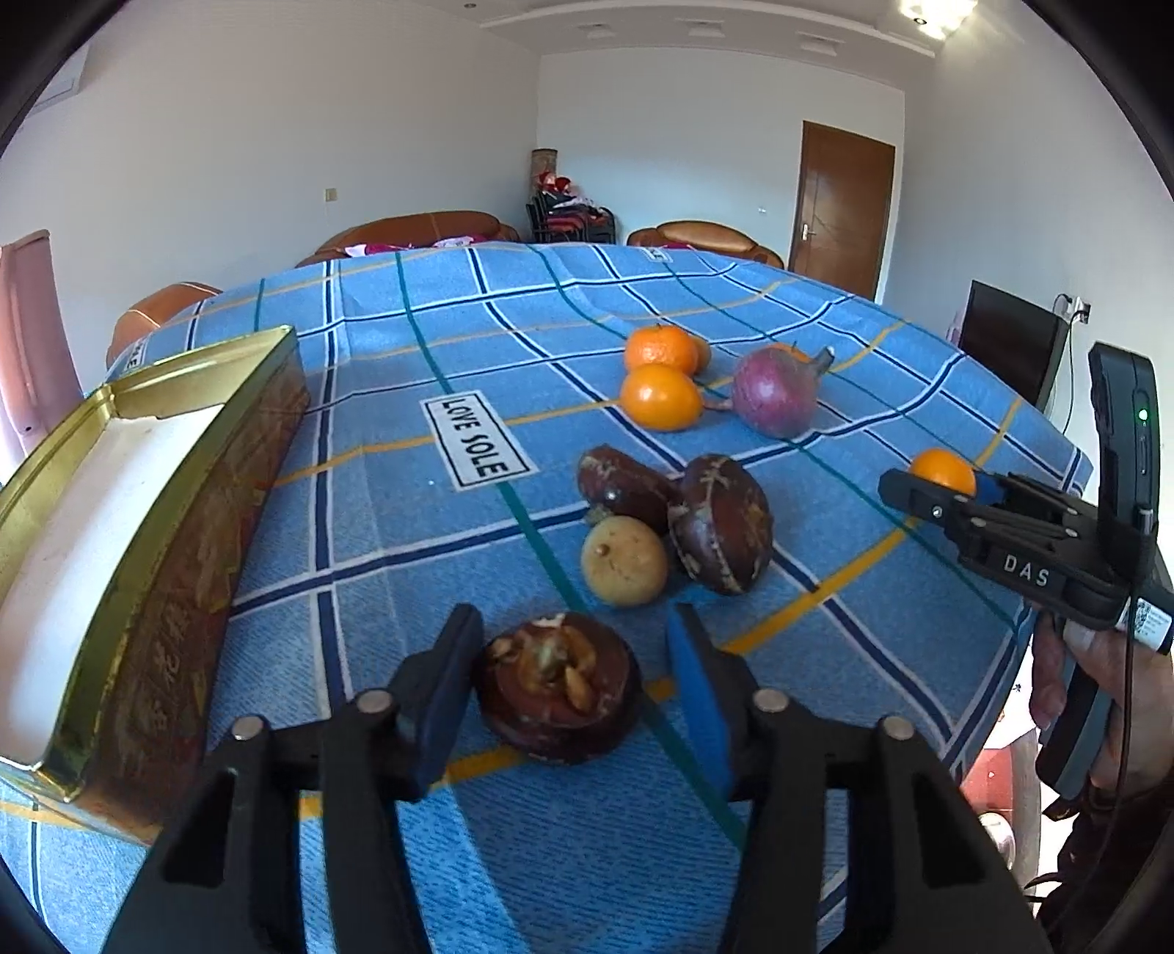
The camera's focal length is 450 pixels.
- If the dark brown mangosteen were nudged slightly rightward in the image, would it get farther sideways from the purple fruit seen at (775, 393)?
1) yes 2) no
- 2)
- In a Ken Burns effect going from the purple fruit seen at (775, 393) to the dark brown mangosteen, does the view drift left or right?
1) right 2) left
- 2)
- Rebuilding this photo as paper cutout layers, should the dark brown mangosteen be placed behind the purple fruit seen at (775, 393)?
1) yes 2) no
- 2)
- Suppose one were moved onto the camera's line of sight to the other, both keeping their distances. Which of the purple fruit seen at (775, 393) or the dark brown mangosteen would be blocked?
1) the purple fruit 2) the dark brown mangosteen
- 1)
